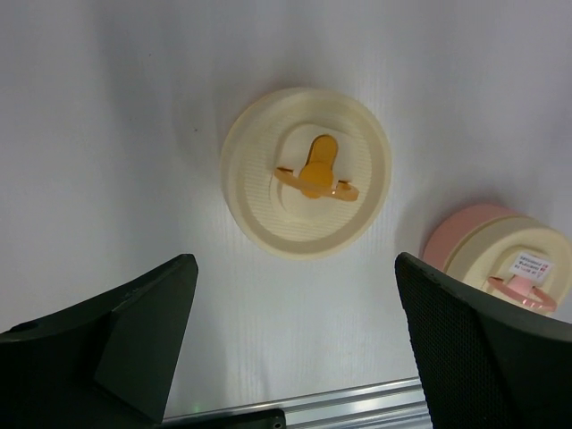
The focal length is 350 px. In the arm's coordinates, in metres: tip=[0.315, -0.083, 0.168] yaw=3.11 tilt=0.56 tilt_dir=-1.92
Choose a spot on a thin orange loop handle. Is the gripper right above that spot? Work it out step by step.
Thin orange loop handle: at (344, 192)
Going straight down, the gripper lands at: (268, 201)
Gap right in the image ~ 0.050 m
Gap up in the image ~ 0.004 m
Image right, in the arm's axes = (cos(yaw), sin(yaw)) = (cos(3.11), sin(3.11)) = (-1.000, 0.032)
Image up, in the arm's axes = (-sin(yaw), cos(yaw)) = (-0.032, -1.000)
Move = gap right * image right + gap up * image up = 0.050 * (-1.000, 0.032) + 0.004 * (-0.032, -1.000) = (-0.050, -0.002) m
New position = tip + move = (0.315, -0.083) + (-0.050, -0.002) = (0.265, -0.085) m
Distance to move = sqrt((-0.050)**2 + (-0.002)**2) = 0.050 m
Lined up (within 0.02 m)? 0.050 >= 0.02, so no
